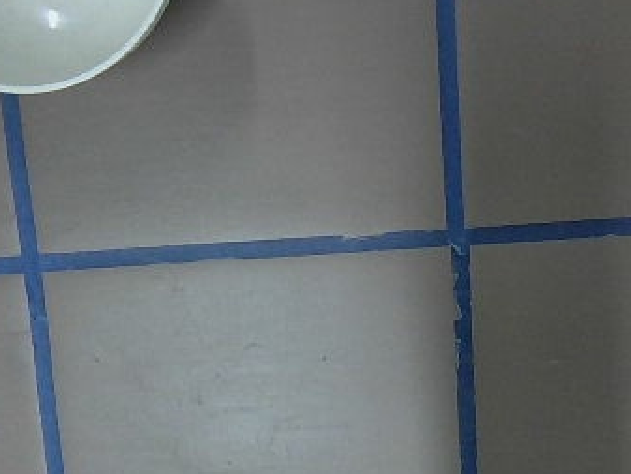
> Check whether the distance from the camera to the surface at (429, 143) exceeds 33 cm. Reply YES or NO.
YES.
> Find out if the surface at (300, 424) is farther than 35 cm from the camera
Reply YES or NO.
YES.
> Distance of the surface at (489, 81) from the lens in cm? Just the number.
46.4
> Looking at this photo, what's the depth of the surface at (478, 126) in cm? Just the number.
46.7
